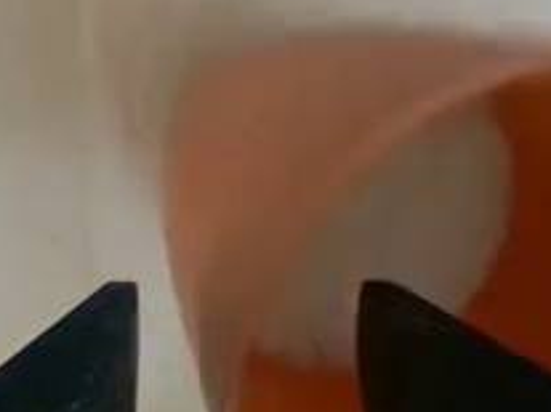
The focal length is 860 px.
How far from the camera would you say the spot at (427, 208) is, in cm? It's about 20.0 centimeters away.
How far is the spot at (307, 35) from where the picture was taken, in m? The spot at (307, 35) sits about 0.198 meters away.
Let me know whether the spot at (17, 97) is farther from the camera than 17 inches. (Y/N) N
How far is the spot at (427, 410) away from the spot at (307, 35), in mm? Around 126 millimeters.
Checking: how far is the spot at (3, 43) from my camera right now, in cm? Looks like 17.7 centimeters.
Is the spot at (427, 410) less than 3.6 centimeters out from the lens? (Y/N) N
